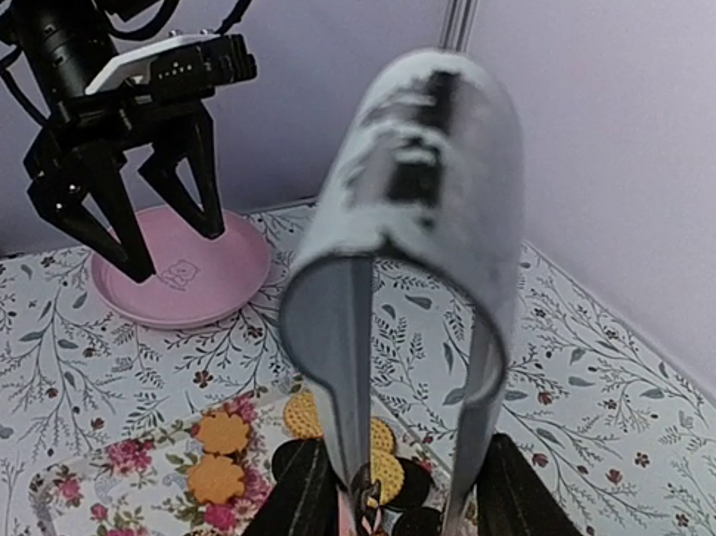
What is the Euclidean distance from the gripper fingertips to the floral tray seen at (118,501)?
Options: 0.329 metres | 0.161 metres | 0.671 metres | 1.366 metres
0.329 metres
Question for the scene: gripper goes 0.06 metres ahead in its facing direction — is the tan cookie seen at (216,482) still beyond it?
Options: No | Yes
Yes
how do i move the hand so it points straight at the tan cookie seen at (216,482), left/right and up/down
Options: 0.133 metres to the left, 0.228 metres down | 0.133 metres to the right, 0.228 metres down | 0.133 metres to the right, 0.228 metres up | 0.133 metres to the left, 0.228 metres up
0.133 metres to the left, 0.228 metres down
